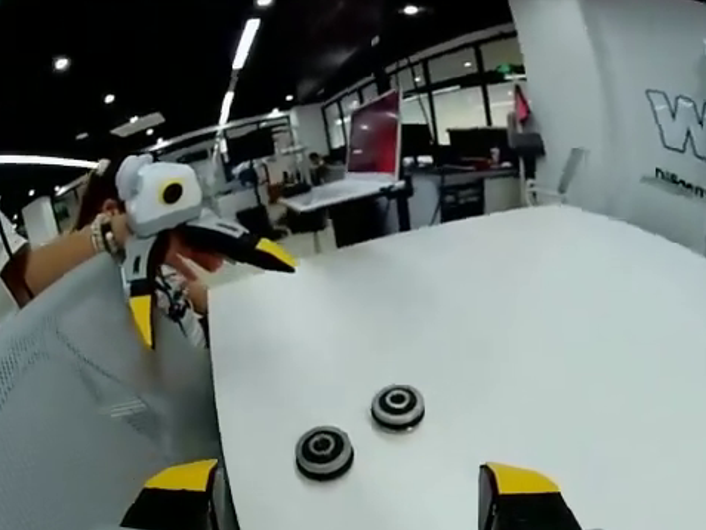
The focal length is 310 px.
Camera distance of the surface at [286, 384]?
around 11.5in
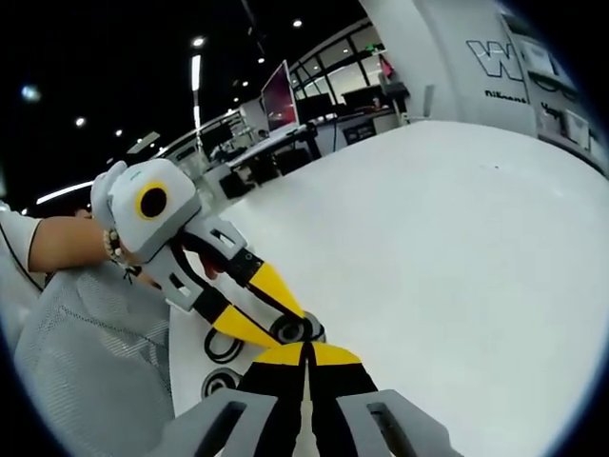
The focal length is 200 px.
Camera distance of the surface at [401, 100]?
around 60.7in
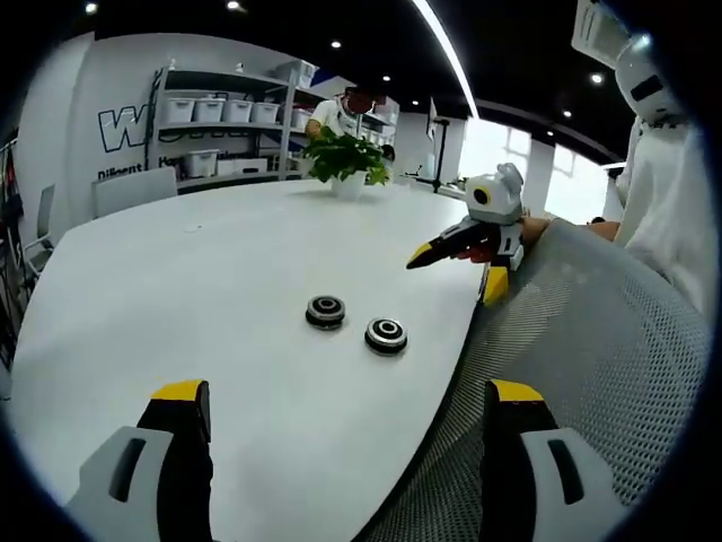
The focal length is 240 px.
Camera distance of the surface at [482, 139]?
around 168.4in
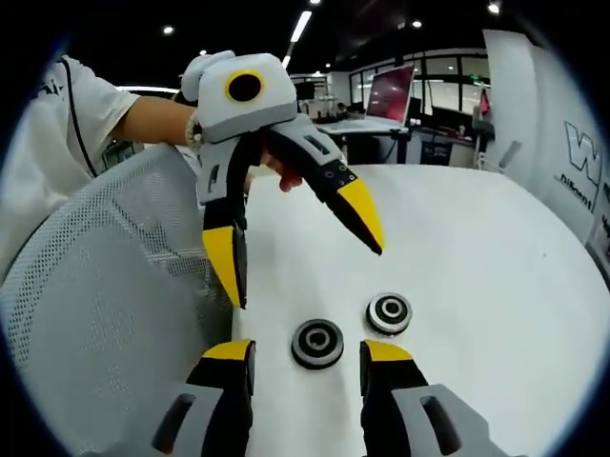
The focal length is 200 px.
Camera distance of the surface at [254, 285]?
around 8.7in
